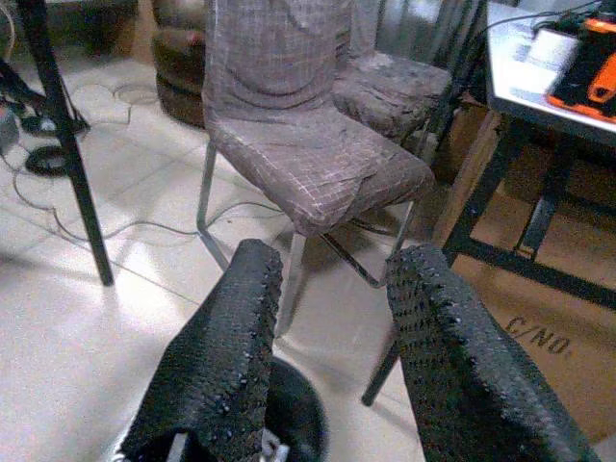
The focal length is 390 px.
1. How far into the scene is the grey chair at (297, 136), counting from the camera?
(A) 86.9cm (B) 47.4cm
A
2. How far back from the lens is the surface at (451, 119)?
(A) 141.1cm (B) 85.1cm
A
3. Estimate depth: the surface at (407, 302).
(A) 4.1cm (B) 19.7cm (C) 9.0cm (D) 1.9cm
C
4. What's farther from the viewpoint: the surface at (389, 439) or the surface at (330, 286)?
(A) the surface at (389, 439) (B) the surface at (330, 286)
B
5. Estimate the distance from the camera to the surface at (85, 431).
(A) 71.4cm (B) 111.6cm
A
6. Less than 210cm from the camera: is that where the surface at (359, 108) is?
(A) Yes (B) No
A
